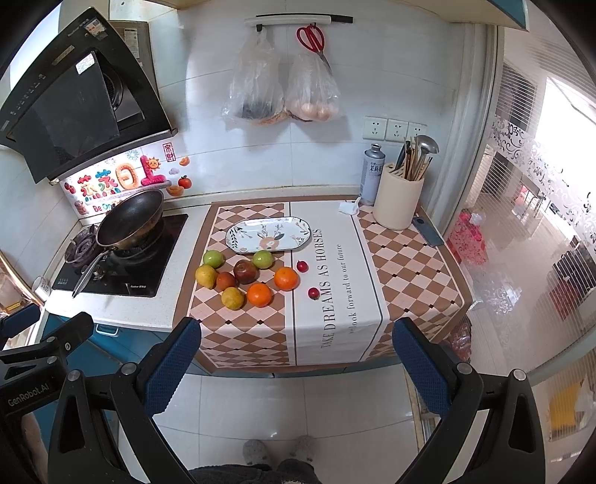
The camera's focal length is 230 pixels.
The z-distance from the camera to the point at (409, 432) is 87.4 cm.
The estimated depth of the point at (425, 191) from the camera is 85.6 cm.
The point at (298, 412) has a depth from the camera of 101.3 cm.
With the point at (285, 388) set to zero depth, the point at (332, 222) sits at -27.9 cm.
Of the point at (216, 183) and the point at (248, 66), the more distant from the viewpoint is the point at (216, 183).
